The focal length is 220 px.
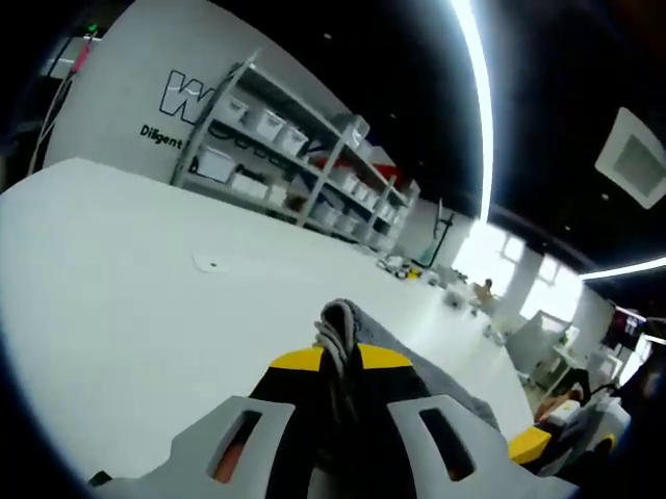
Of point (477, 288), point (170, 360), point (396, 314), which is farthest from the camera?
point (477, 288)

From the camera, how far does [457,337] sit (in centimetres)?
54.6

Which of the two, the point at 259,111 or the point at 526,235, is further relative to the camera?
the point at 526,235

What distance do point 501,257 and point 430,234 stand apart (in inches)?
85.11

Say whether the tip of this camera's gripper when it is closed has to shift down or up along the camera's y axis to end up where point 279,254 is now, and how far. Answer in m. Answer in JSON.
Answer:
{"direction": "up", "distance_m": 0.036}

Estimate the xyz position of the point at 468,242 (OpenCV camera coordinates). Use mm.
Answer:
(3570, -154, 5233)

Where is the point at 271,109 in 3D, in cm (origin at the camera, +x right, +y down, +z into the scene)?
(-79.1, -166.5, 219.0)

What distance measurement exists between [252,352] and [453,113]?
10.630ft

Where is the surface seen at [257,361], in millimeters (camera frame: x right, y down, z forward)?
(-75, 106, 179)

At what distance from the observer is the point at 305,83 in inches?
92.11

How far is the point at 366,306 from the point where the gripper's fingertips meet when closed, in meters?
0.372

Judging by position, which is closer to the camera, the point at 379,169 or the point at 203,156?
the point at 203,156

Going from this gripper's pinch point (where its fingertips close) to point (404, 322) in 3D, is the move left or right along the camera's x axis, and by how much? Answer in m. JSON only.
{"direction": "right", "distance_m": 0.160}

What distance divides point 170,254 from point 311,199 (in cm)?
239.3

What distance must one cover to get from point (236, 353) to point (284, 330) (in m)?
0.086

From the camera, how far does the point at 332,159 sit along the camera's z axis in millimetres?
2485

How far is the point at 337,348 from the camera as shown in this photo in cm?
11.1

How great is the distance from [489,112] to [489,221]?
4.463m

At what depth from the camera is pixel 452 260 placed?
17.625ft

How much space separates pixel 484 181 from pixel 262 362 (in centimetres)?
389.6

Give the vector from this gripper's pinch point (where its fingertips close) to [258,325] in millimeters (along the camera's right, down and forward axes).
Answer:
(-88, 39, 109)

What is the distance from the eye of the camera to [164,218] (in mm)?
353

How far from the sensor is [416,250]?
5.898 m

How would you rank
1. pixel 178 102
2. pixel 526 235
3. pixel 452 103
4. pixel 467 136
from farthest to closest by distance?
pixel 526 235 > pixel 467 136 > pixel 452 103 > pixel 178 102

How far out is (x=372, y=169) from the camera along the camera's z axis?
10.559 feet

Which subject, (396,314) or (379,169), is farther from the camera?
(379,169)

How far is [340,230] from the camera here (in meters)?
3.486
